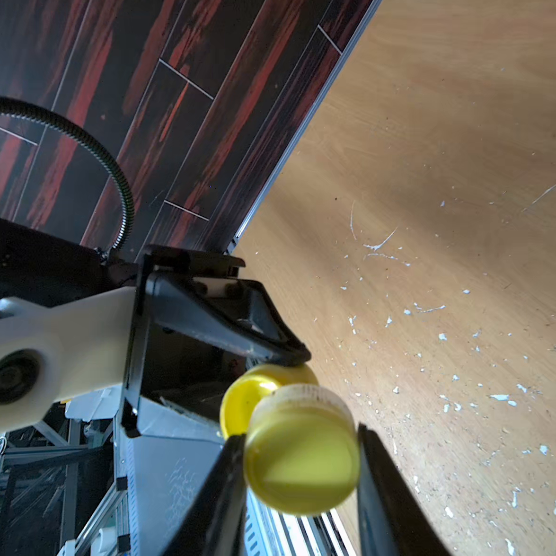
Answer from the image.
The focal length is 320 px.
Input: Verify: width of the yellow lid at [303, 462] > 6 cm?
Output: nope
Input: the depth at the yellow lid at [303, 462]?
Output: about 8.1 cm
